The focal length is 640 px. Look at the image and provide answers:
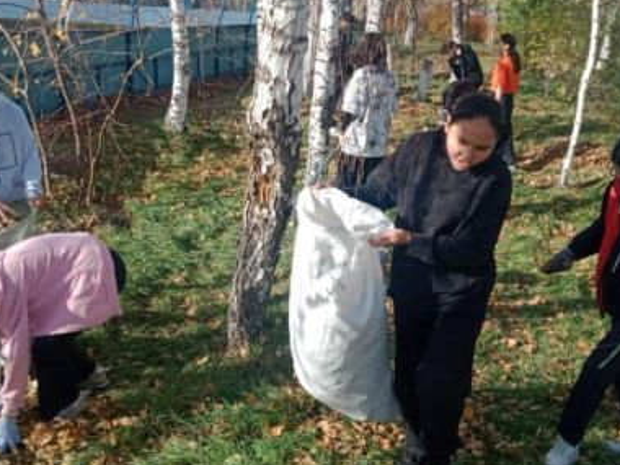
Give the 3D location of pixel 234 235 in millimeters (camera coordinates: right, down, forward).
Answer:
(-733, 33, 6260)

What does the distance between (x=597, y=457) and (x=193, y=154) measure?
7360 millimetres

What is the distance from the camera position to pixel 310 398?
361cm

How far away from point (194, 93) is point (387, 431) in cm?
1169

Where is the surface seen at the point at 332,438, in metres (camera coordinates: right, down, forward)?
(0.12, 1.07, 3.32)

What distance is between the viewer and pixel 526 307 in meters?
4.84

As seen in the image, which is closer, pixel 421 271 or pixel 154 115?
pixel 421 271

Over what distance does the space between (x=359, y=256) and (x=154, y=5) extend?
15118mm

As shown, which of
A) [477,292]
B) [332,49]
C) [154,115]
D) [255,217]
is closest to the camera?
[477,292]

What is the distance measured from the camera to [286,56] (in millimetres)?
3439

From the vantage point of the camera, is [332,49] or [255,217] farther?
[332,49]

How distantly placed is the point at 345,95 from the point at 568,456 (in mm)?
3053

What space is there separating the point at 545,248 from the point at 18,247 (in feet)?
15.4

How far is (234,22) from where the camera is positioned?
2145 centimetres

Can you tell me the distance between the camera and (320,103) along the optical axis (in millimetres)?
5087

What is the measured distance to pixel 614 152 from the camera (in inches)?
105

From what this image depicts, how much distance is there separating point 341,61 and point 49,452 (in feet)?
12.6

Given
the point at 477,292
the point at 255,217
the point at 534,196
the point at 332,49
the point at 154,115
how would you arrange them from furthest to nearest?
the point at 154,115
the point at 534,196
the point at 332,49
the point at 255,217
the point at 477,292

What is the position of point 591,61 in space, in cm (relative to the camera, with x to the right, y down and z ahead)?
(337, -205, 757)

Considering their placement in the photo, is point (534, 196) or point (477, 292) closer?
point (477, 292)

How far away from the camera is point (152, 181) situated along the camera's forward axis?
314 inches

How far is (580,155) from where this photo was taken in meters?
9.70

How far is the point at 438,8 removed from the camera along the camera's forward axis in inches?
950
